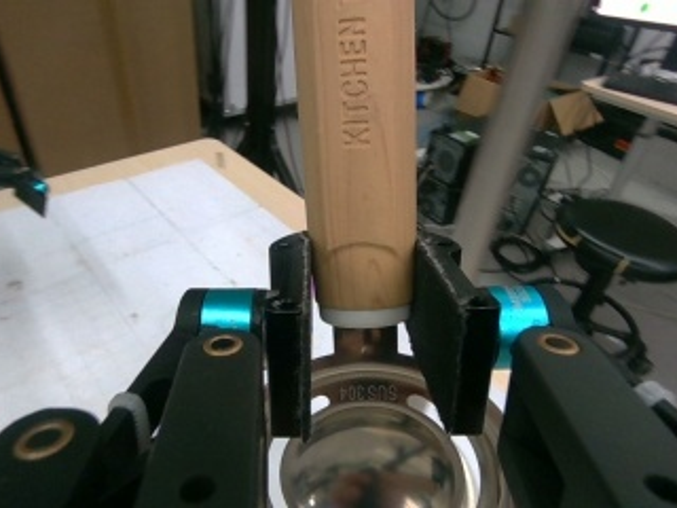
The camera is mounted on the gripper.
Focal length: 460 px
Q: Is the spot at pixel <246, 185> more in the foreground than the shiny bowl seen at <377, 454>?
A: no
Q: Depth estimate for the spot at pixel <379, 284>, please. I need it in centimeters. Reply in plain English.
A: The spot at pixel <379, 284> has a depth from the camera of 9.1 centimeters.
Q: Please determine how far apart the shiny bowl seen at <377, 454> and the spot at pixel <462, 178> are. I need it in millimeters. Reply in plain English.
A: A straight line from the shiny bowl seen at <377, 454> to the spot at pixel <462, 178> would be 1776 millimeters long.
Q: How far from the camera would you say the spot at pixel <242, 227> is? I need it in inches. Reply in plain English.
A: The distance from the camera to the spot at pixel <242, 227> is 25.7 inches.
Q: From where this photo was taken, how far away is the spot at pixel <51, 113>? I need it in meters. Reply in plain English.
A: The z-distance from the camera to the spot at pixel <51, 113> is 1.710 meters.
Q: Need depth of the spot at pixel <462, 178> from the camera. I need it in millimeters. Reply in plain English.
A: The spot at pixel <462, 178> appears at a camera distance of 1778 millimeters.
